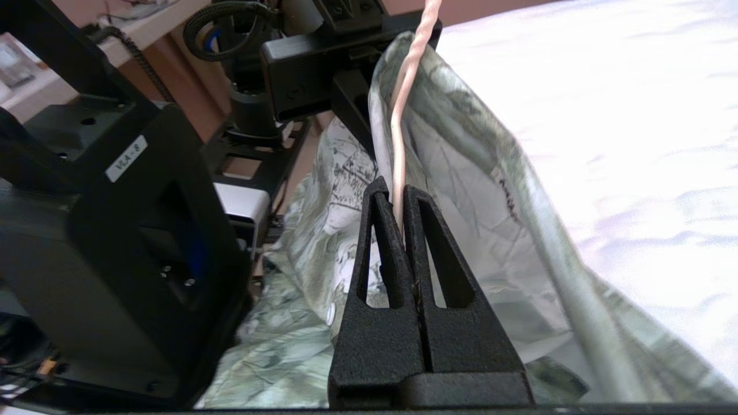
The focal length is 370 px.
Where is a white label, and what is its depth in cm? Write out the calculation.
Position in the image: (116, 169)
Edges: (108, 178), (145, 139)
Apparent span = √((145 − 108)² + (178 − 139)²) = 54 px
Real span ≈ 3.7 cm
Depth = focal length × real span / apparent span = 370 × 3.7 / 54 = 25.4 cm
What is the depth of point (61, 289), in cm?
25.7
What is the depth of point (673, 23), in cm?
52.6
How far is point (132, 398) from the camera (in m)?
0.353
